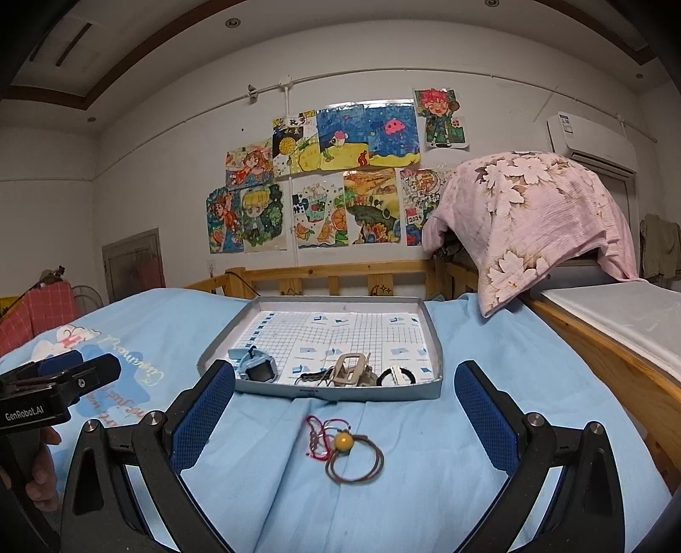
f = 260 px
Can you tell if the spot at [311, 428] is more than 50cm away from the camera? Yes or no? no
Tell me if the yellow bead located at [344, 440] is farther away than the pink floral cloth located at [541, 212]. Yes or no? no
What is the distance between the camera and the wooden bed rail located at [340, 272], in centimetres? 125cm
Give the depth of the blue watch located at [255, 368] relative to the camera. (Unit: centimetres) 33cm
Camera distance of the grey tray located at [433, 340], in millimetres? 375mm
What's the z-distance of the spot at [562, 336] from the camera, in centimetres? 29cm
